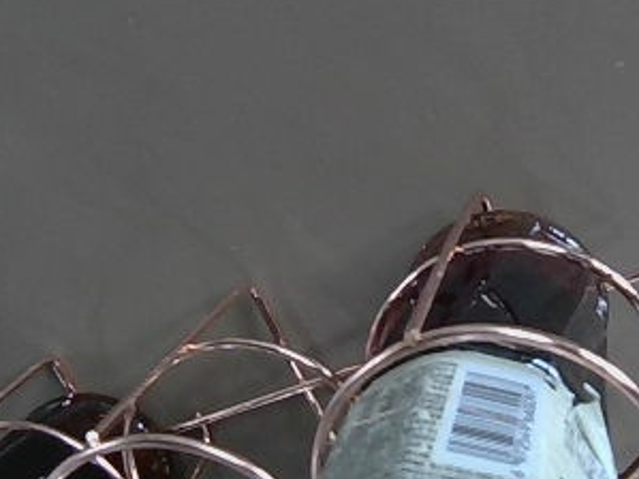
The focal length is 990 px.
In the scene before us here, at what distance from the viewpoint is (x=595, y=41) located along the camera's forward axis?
0.299 m

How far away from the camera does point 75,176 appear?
1.143ft

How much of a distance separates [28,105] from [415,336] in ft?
0.600

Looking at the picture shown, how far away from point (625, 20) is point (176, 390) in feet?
0.670

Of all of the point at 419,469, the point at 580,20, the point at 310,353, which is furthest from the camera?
the point at 310,353

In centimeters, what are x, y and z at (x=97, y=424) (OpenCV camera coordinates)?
(-7.7, 6.5, 34.8)

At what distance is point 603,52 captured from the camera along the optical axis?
29.9cm

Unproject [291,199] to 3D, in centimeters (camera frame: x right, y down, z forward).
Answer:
(-0.9, -1.3, 33.6)

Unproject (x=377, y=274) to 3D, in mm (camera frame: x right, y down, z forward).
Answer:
(20, 12, 339)

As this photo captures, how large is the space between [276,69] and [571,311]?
12.7cm

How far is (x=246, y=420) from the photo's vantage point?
0.370 meters

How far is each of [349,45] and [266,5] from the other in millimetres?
29

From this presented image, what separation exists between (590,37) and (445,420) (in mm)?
156

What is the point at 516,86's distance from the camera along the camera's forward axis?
1.011 ft

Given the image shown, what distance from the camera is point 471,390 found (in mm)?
198

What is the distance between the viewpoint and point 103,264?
1.176 ft

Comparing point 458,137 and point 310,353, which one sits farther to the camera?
point 310,353

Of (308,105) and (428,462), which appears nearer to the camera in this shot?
(428,462)

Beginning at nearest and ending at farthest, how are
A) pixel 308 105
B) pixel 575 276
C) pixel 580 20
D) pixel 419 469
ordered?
pixel 419 469, pixel 575 276, pixel 580 20, pixel 308 105

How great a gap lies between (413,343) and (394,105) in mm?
117

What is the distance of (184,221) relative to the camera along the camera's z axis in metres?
0.347

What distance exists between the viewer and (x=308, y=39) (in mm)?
316

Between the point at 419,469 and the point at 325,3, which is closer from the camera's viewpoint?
the point at 419,469
